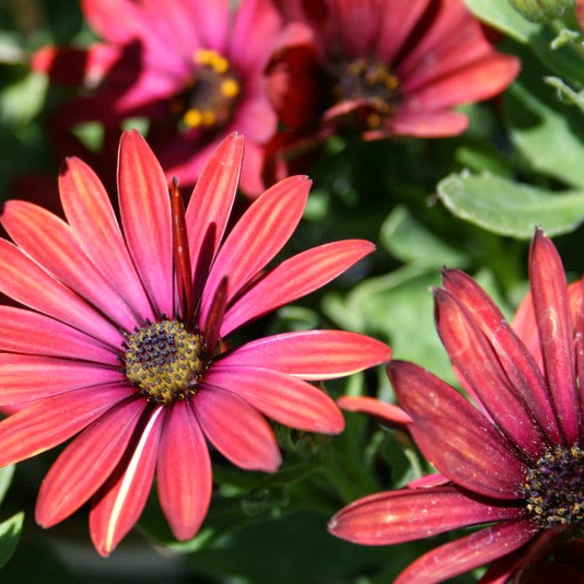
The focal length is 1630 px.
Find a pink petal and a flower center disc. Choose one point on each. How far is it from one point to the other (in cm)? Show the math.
Pink petal: pixel (556, 334), depth: about 20.1 cm
Flower center disc: pixel (568, 488), depth: about 20.2 cm
Offset in the image plane: about 1.9 cm
Depth offset = 20.2 - 20.1 = 0.1 cm
Distance = sqrt(offset in the image plane^2 + depth offset^2) = sqrt(1.9^2 + 0.1^2) = 1.9 cm
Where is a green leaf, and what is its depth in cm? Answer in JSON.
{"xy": [521, 206], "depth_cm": 25.4}
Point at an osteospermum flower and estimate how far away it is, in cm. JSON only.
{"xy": [144, 339], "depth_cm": 22.6}
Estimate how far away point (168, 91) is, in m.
0.281
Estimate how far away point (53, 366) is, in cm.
21.5
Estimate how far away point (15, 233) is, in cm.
21.9
